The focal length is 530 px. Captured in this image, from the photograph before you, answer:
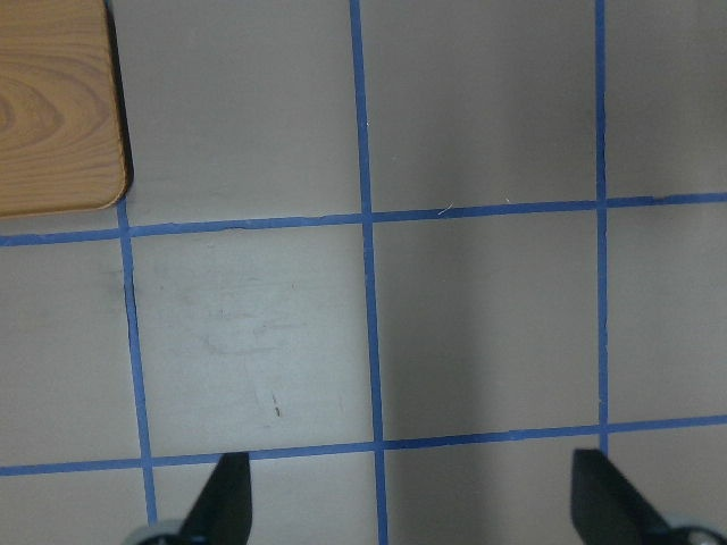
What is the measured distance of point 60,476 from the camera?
0.54 m

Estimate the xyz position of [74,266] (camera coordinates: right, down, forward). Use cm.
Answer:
(-29.3, -0.5, 52.2)

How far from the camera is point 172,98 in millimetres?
511

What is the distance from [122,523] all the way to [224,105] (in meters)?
0.45

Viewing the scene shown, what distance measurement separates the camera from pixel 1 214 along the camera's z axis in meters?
0.51

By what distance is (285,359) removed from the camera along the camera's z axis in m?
0.54

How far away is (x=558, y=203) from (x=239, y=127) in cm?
33.0

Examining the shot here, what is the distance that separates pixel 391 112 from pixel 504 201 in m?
0.14

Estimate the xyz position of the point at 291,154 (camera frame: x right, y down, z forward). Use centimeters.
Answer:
(-7.6, -11.6, 52.1)

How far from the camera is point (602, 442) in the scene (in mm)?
562

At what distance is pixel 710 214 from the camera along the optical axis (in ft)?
1.79

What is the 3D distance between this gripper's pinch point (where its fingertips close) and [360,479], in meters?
0.43

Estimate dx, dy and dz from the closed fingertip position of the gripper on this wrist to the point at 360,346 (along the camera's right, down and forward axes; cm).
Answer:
(-2.0, 1.9, 38.2)

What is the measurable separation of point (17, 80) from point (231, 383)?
0.36m

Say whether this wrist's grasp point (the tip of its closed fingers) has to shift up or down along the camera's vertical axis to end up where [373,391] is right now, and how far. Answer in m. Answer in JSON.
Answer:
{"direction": "down", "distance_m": 0.066}

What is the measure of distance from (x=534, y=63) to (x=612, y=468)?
479mm

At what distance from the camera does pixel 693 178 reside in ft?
1.77

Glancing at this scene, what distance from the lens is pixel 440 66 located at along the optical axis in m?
0.52

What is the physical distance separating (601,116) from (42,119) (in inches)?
21.67

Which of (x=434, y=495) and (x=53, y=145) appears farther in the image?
(x=434, y=495)

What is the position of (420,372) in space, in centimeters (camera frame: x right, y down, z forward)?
(5.4, 10.6, 54.7)

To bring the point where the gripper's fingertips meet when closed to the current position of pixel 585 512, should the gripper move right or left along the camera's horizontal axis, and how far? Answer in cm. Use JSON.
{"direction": "right", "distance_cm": 4.5}

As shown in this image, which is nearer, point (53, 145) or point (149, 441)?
point (53, 145)

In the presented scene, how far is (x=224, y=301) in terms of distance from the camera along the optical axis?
532 mm
